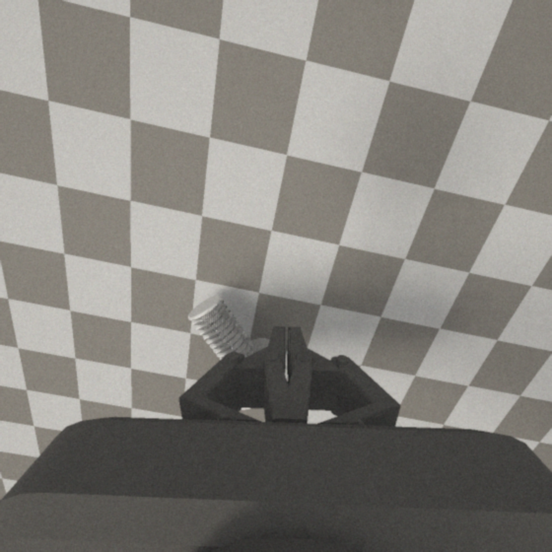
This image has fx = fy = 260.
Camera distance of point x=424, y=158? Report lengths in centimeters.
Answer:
about 12.1 cm
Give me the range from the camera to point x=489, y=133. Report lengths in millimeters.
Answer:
about 117 mm
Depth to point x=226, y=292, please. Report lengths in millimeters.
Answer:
about 150 mm
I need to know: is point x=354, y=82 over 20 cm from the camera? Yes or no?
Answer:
no
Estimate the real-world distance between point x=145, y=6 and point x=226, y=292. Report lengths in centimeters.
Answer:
about 12.9 cm
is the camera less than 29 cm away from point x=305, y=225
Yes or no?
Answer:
yes
